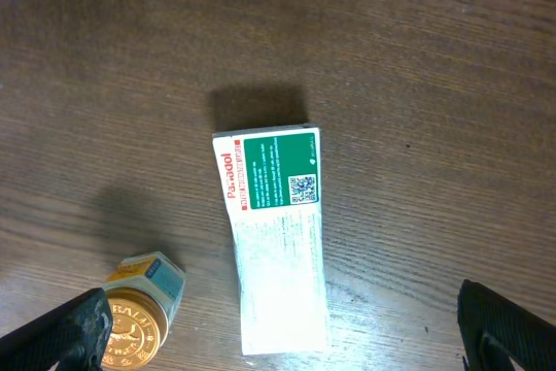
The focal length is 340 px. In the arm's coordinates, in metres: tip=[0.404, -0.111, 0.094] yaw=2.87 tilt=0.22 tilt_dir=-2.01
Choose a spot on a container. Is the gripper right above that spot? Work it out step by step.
Container: at (144, 287)
Going straight down, the gripper lands at: (266, 225)
Error right in the image ≈ -0.059 m
Error up in the image ≈ -0.029 m
Image right, in the arm's axes = (cos(yaw), sin(yaw)) = (cos(2.87), sin(2.87)) = (-0.963, 0.268)
Image up, in the arm's axes = (-sin(yaw), cos(yaw)) = (-0.268, -0.963)
Move = error right · image right + error up · image up = -0.059 · (-0.963, 0.268) + (-0.029) · (-0.268, -0.963) = (0.065, 0.012) m
New position = tip + move = (0.404, -0.111) + (0.065, 0.012) = (0.469, -0.099) m
Length of the move = √(0.065² + 0.012²) = 0.066 m
Lined up (within 0.02 m)? 0.066 ≥ 0.02, so no
